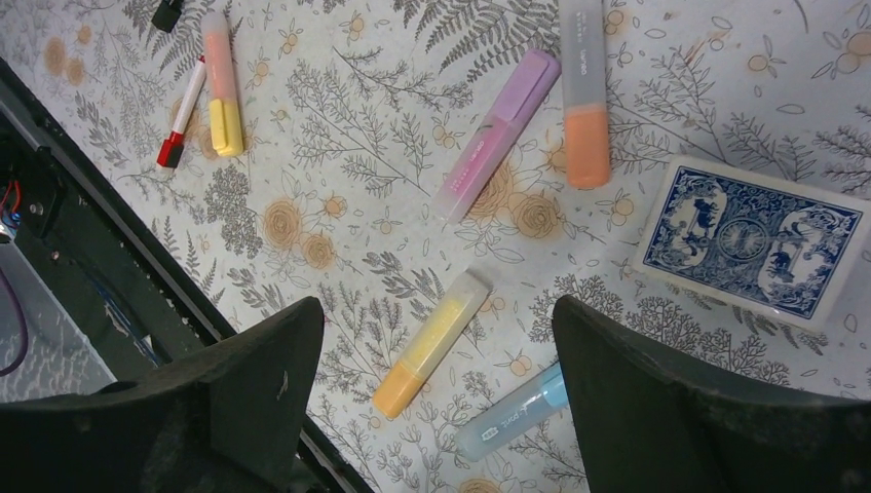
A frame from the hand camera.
Q: Would moving the gripper 0.3 meters in its pointing direction leave it still before the yellow-orange highlighter located at (x=581, y=33)?
A: No.
Q: How far is the yellow cap located at (x=225, y=120) from my fingertips? Tell me briefly.
A: About 0.302 meters.
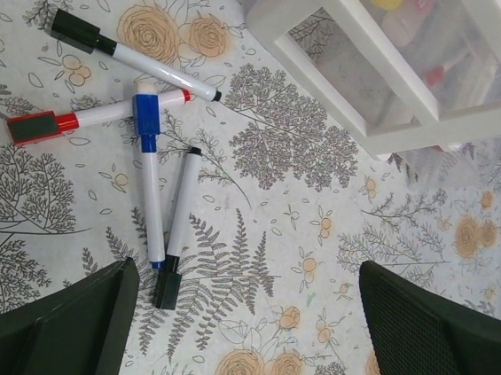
Q: Would moving the gripper 0.2 meters in its pointing direction leave it still before the marker located at (x=74, y=31)?
A: No.
